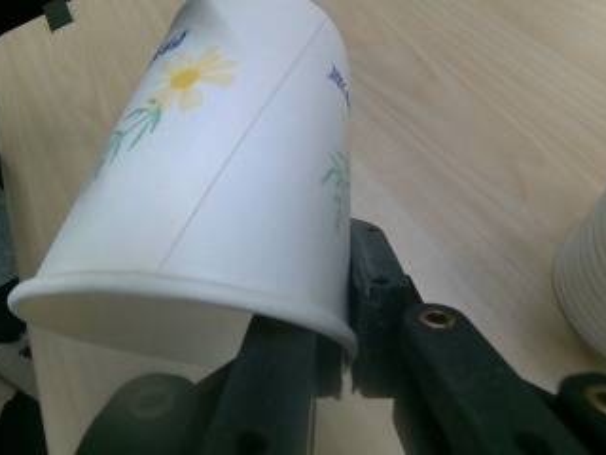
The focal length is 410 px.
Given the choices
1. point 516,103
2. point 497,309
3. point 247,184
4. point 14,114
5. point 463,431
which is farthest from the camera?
point 14,114

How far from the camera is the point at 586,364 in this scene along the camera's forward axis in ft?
0.511

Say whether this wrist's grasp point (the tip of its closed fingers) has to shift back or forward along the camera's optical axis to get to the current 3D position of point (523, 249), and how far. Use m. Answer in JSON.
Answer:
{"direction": "forward", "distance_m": 0.068}

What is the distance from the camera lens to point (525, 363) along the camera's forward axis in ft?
0.524

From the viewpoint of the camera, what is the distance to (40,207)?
243 mm

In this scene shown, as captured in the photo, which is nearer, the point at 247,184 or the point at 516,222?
the point at 247,184

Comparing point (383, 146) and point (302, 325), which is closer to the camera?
point (302, 325)

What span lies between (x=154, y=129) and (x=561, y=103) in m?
0.217

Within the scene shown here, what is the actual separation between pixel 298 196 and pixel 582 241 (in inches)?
4.89

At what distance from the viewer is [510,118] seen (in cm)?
21.6

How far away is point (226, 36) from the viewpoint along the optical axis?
0.090 m

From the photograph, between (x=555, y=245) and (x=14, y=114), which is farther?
(x=14, y=114)

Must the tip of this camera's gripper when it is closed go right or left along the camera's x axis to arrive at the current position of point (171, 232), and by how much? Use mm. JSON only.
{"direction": "left", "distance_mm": 29}

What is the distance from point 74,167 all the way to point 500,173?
9.66 inches

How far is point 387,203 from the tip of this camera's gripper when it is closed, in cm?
10.0

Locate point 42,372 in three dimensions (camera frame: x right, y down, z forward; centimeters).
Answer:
(-12.2, 6.8, 19.1)

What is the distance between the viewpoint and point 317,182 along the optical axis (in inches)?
3.34

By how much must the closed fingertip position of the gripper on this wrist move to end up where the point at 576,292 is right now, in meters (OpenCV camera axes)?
(0.094, 0.018, 0.040)

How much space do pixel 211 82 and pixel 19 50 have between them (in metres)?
0.348

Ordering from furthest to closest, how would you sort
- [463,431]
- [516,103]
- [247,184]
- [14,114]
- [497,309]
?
[14,114]
[516,103]
[497,309]
[247,184]
[463,431]

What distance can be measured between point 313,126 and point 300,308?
4.1 centimetres

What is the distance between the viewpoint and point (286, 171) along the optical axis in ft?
0.262

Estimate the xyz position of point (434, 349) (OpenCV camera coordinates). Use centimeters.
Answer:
(2.0, 1.9, 6.3)

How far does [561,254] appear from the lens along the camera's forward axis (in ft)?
0.555

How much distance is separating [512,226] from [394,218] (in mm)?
52

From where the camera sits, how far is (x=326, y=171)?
0.291 feet

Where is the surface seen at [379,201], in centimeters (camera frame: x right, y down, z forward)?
(3.8, -1.3, 20.5)
